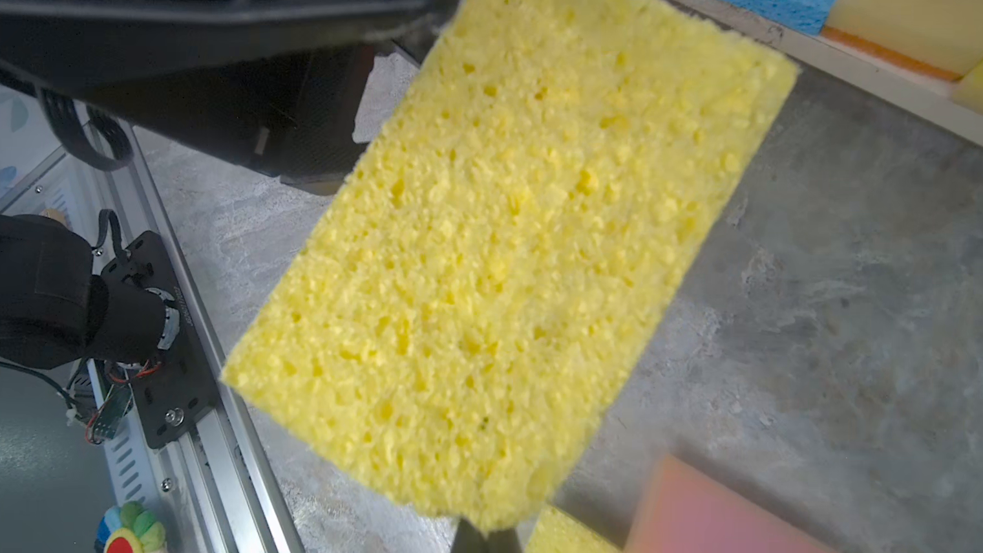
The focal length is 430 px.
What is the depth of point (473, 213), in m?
0.093
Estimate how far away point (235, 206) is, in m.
0.428
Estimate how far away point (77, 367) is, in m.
0.422
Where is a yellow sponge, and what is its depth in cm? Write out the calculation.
Location: (443, 344)
Edges: (357, 478), (668, 5)
Apparent size = √((668 − 357)² + (478 − 5)²) = 566 px
Real size ≈ 11.7 cm
Distance = focal length × real size / apparent size = 430 × 11.7 / 566 = 8.9 cm
